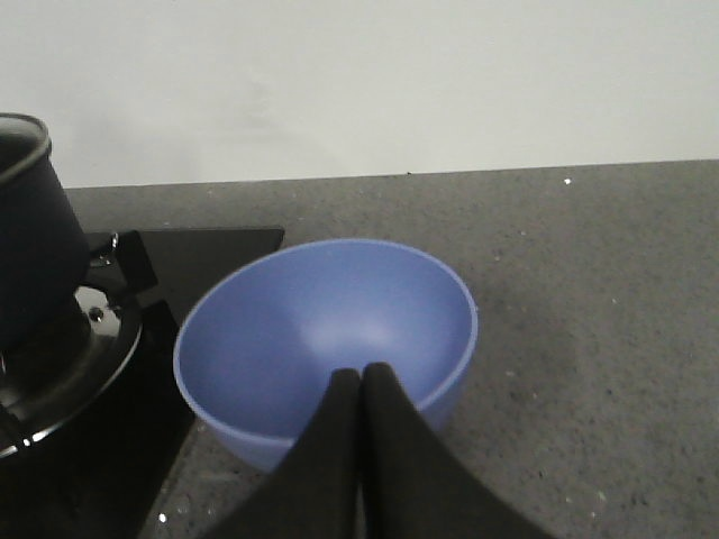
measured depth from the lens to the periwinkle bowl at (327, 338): 345 mm
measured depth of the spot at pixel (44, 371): 337 mm
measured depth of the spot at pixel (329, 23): 492 mm
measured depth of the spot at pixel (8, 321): 293 mm
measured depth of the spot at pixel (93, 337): 375 mm
